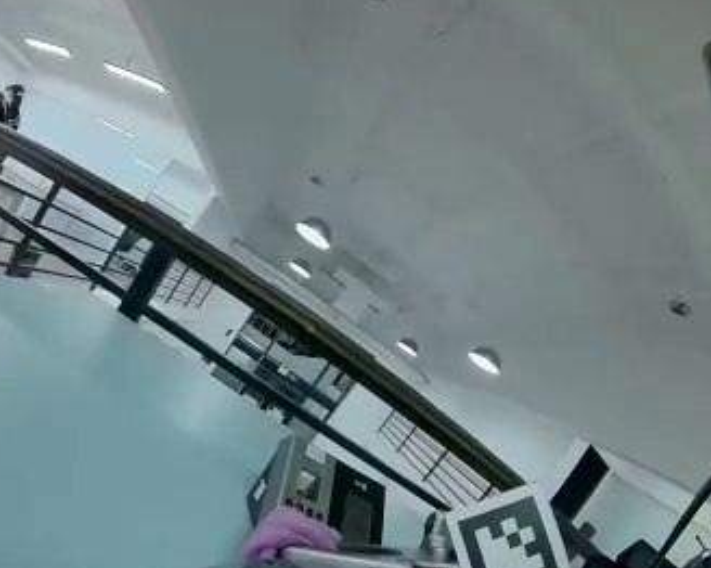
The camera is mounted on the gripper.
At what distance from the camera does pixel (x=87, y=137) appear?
About 14.3 feet.
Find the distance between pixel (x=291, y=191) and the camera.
About 16.8 feet.
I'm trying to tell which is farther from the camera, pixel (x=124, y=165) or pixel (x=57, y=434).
Pixel (x=124, y=165).
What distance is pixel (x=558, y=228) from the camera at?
About 11.1 feet.
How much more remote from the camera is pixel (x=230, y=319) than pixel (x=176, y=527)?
About 22.2 feet.
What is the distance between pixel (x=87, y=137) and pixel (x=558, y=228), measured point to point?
About 21.6 feet.
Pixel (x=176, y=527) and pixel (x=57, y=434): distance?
About 0.5 feet.
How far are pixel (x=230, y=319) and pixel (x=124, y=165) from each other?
About 12.4 feet.
